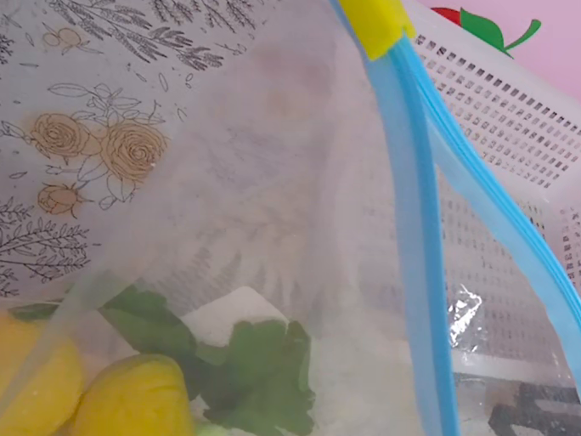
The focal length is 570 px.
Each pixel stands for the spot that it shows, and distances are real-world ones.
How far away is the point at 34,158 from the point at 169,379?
0.623 ft

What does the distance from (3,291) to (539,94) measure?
421 millimetres

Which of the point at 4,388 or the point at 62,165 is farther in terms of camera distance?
the point at 62,165

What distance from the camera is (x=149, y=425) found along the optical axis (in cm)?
25.2

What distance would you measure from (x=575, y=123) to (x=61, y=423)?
47.7cm

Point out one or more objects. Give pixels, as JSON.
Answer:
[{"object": "zipper", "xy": [420, 261]}]

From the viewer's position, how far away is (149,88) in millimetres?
458

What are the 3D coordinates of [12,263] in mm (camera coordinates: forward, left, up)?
(380, 144, -27)

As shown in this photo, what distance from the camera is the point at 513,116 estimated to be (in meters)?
0.528

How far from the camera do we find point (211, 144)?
447 millimetres

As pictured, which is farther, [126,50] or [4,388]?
[126,50]

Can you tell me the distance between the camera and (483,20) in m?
0.636

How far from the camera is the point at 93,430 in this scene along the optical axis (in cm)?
25.2

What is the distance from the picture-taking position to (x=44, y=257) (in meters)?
0.389

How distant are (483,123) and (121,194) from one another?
31.3cm

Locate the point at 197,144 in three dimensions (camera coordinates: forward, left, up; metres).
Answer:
(0.444, 0.056, 0.045)

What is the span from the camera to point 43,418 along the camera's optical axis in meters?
0.264
